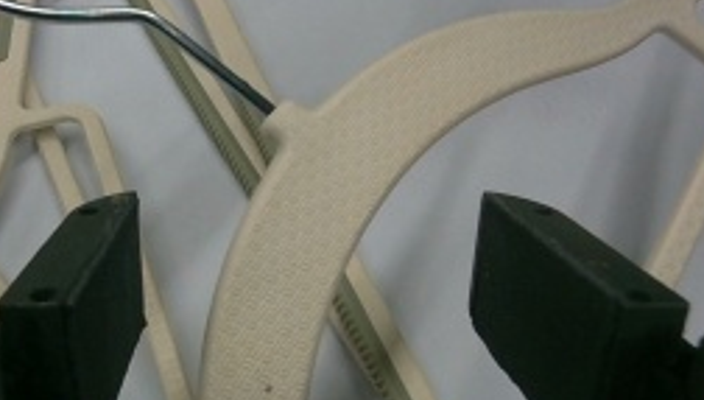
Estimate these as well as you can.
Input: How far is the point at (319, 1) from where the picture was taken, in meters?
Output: That's 0.254 meters.
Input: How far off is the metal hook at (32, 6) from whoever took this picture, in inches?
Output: That's 7.9 inches.
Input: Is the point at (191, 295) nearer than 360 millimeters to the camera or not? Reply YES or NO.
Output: YES
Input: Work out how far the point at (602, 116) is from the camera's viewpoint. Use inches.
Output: It's roughly 10.0 inches from the lens.
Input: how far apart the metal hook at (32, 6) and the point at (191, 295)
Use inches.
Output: Best guess: 4.9 inches.
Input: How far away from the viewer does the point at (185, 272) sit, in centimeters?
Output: Depth: 16.5 centimeters.
